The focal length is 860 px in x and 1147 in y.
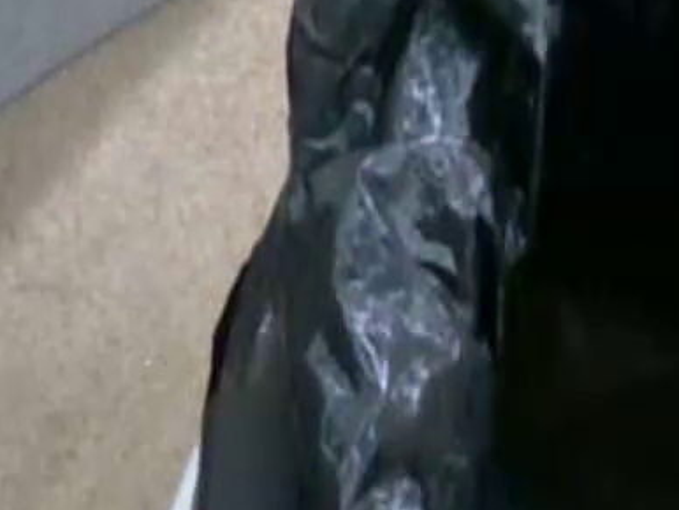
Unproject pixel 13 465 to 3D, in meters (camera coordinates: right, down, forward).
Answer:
(-0.181, 0.087, 0.457)

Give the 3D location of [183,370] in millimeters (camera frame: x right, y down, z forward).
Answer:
(-93, 52, 508)

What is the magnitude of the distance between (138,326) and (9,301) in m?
0.079

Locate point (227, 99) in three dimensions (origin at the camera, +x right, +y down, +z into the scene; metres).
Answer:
(-0.080, -0.082, 0.621)

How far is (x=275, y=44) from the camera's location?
25.91 inches

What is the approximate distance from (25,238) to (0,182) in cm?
3.9

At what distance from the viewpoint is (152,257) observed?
1.779ft

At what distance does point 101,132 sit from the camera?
1.915 feet

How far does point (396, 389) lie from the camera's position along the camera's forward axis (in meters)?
0.101

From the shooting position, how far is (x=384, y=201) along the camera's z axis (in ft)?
0.368

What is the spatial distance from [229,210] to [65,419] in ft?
0.515

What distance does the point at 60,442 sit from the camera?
0.469 metres

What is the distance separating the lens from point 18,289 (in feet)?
1.680

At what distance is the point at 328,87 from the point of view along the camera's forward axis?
12.7 cm

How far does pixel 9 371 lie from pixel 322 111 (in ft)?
1.345

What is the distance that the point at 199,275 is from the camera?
1.782ft

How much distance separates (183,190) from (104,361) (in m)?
0.114

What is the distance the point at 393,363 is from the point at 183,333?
431 millimetres
